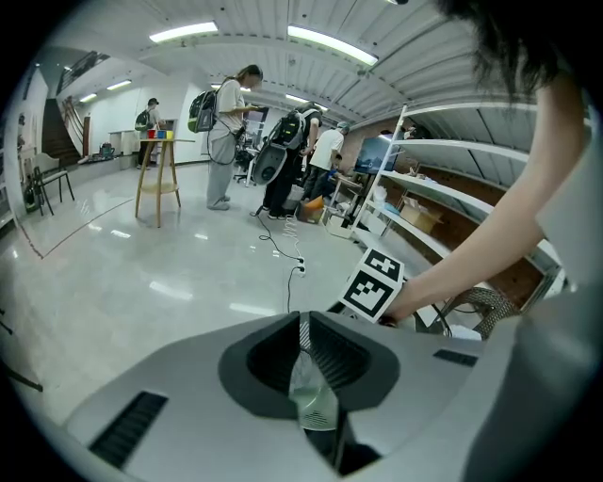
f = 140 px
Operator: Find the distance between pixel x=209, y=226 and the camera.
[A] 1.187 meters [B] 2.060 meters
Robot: [A] 1.187 meters
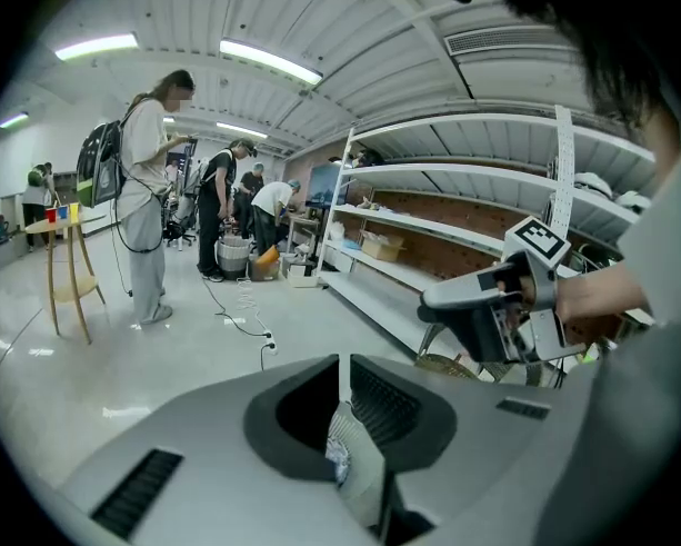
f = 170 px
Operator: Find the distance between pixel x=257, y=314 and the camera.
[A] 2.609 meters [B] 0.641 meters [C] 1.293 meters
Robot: [C] 1.293 meters
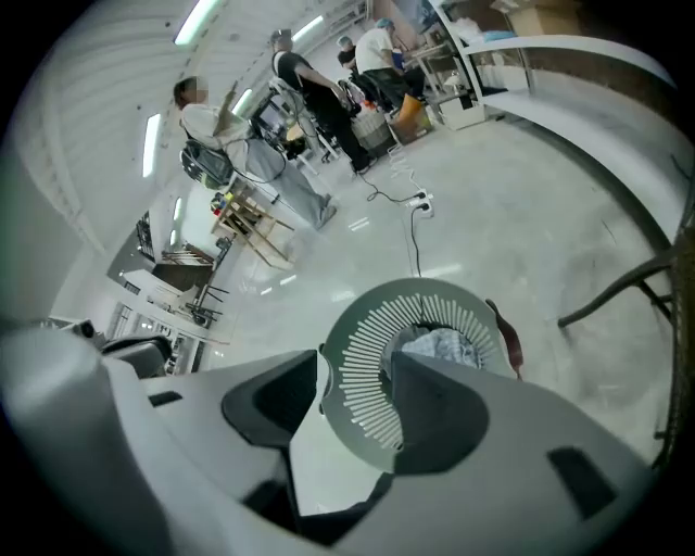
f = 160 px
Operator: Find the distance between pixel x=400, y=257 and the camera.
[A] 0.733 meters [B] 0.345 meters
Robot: [A] 0.733 meters
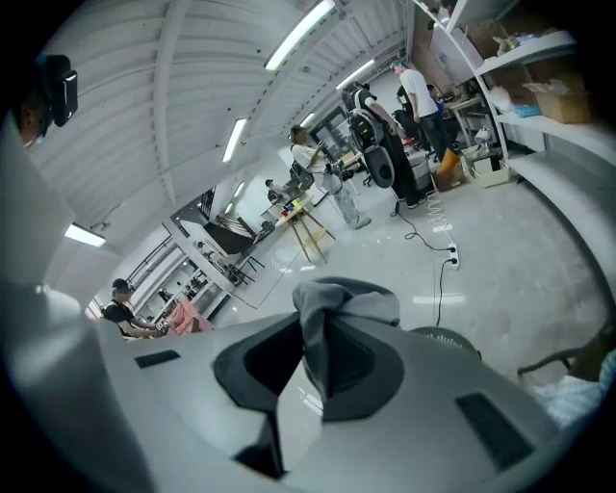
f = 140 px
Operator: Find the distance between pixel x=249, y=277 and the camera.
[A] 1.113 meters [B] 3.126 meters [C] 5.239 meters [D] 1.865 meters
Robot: [B] 3.126 meters
